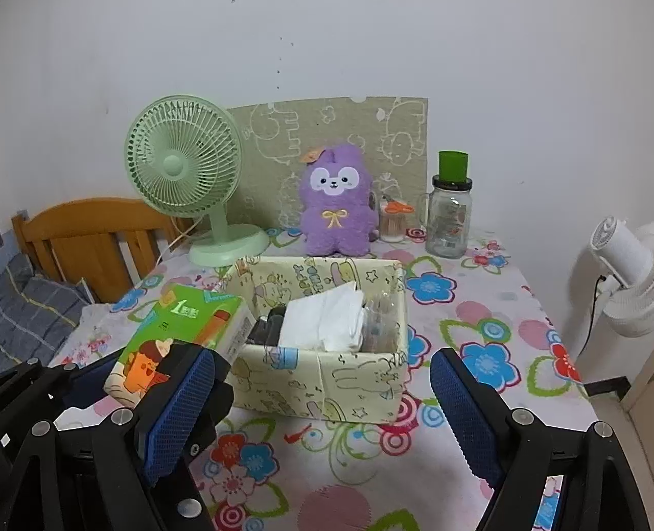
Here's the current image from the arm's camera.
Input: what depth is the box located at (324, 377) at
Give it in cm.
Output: 24.0 centimetres.
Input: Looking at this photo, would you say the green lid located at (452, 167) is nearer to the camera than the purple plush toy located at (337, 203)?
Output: Yes.
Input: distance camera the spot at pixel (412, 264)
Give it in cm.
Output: 53.6 centimetres.
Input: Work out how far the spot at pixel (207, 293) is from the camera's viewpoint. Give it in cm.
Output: 14.4 centimetres.
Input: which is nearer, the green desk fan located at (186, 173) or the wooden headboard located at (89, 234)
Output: The green desk fan.
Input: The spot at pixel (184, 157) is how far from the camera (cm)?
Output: 43.2 centimetres.
